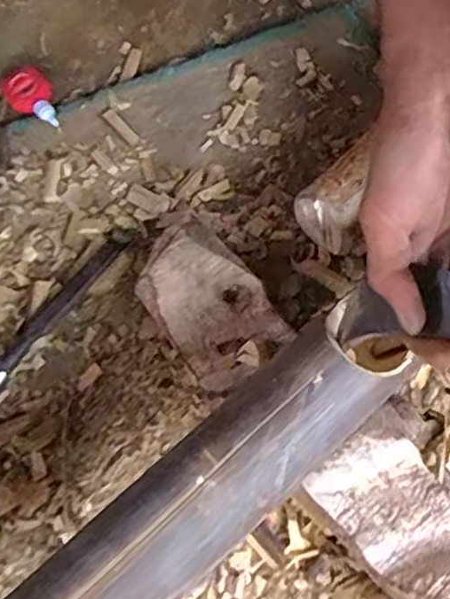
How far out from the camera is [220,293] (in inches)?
19.31

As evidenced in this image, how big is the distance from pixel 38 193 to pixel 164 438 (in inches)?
9.33

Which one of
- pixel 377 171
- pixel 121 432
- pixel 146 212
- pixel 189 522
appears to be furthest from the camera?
pixel 146 212

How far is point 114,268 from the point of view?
55.4 centimetres

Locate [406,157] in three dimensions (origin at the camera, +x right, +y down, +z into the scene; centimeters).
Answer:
(9.2, -7.2, 32.4)

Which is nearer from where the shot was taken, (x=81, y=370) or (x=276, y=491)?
(x=276, y=491)

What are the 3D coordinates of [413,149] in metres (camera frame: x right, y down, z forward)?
(0.096, -0.077, 0.324)

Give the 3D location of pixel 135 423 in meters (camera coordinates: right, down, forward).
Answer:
(-0.061, 0.086, 0.516)

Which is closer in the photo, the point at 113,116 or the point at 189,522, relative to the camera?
the point at 189,522

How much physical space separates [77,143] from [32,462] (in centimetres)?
26.7

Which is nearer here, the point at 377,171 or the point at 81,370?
the point at 377,171

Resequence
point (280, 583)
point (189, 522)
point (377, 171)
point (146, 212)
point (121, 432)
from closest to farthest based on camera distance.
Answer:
point (377, 171) → point (189, 522) → point (280, 583) → point (121, 432) → point (146, 212)

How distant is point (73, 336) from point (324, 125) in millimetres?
276

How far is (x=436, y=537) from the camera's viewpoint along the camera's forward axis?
425 mm

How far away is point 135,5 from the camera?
2.168 ft

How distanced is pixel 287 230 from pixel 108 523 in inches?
10.34

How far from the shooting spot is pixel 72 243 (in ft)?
1.871

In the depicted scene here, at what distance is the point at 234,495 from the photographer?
1.270 ft

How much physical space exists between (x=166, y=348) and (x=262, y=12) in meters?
0.351

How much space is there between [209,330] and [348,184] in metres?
0.149

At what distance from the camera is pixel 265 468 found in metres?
0.391

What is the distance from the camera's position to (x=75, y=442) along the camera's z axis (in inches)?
20.23

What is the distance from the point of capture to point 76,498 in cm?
50.0
